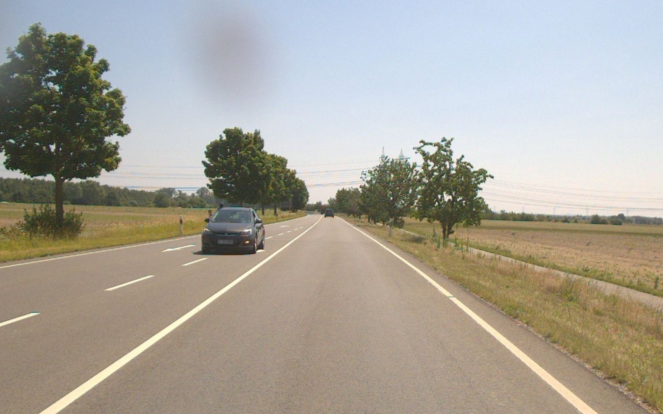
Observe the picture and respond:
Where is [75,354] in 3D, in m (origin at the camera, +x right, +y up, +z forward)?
(-2.65, -1.46, 7.95)

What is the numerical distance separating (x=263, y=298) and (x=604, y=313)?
18.8 feet

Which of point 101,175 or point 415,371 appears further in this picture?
point 101,175

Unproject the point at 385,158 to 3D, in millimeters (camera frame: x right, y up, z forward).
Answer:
(5460, 4651, 75447)

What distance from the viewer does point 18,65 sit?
31.6m

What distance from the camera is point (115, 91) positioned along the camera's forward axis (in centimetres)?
3364

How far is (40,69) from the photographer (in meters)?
31.8

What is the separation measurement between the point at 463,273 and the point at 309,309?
25.3 ft

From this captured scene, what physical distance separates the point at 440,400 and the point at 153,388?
95.3 inches

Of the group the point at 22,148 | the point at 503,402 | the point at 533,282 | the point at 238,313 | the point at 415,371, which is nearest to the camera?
the point at 503,402

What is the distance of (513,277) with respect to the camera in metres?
19.0

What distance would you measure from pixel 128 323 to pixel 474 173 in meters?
31.8

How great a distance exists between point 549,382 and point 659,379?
108cm

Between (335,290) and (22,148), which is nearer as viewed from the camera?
(335,290)

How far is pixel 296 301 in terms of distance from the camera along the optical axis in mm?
12594

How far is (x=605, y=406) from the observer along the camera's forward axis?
595cm

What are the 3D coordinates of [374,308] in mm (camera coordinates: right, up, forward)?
(667, -1509, 11687)

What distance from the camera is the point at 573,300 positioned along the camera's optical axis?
546 inches

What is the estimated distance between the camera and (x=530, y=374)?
7072 mm

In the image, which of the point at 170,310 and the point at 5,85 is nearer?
the point at 170,310

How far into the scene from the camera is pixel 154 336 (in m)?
9.00

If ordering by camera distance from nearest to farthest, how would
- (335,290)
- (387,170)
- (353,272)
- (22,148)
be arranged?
(335,290), (353,272), (22,148), (387,170)

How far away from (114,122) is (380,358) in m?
28.2
